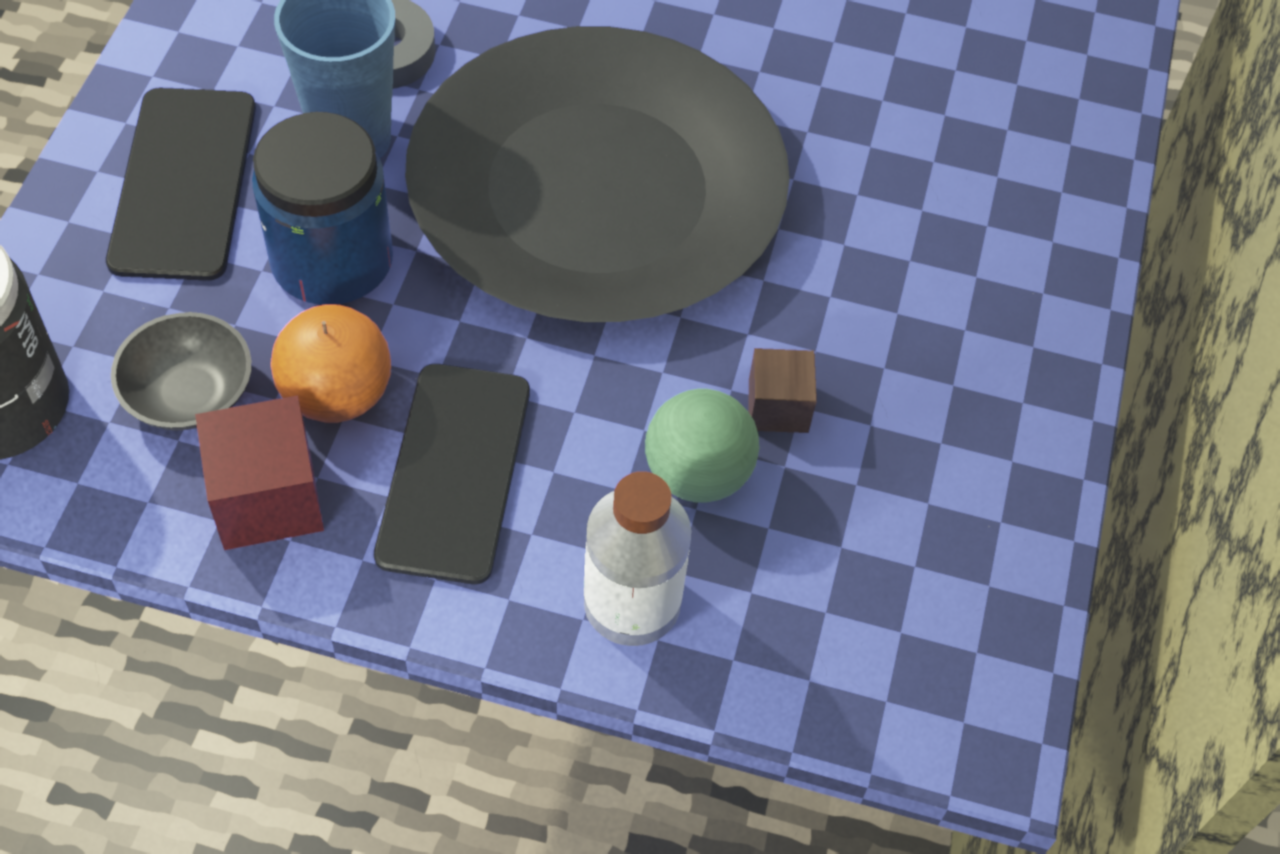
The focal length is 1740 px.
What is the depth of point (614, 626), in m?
0.97
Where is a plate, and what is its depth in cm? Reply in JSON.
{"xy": [597, 173], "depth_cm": 115.9}
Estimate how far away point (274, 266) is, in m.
1.08
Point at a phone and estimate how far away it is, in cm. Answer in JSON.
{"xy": [453, 474], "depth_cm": 102.7}
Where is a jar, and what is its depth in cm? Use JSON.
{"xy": [322, 208], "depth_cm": 101.5}
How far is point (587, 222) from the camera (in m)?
1.14
